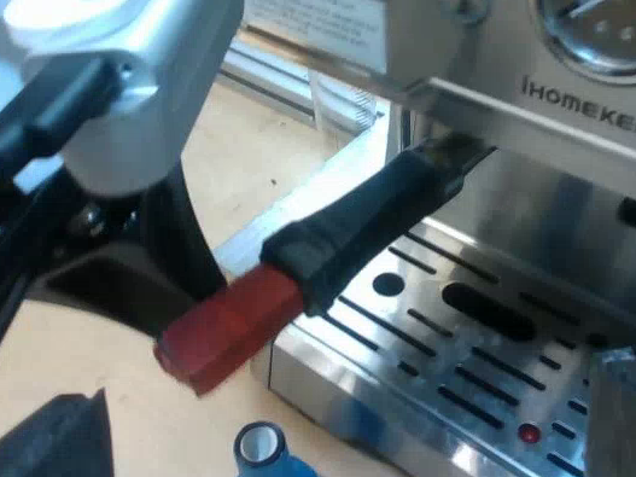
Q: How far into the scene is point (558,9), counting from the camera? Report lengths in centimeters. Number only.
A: 19.6
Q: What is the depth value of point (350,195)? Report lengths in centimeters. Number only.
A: 26.7
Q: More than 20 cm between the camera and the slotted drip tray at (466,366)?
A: yes
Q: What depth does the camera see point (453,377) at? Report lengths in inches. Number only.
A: 14.9
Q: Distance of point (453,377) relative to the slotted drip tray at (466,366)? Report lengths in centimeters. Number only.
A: 1.0
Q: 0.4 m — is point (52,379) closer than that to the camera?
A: no
